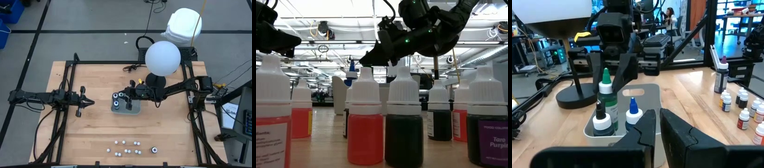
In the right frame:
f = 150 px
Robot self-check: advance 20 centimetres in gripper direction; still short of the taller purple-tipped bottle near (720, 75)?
yes
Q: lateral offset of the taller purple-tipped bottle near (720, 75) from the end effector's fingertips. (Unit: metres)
right: 0.230 metres
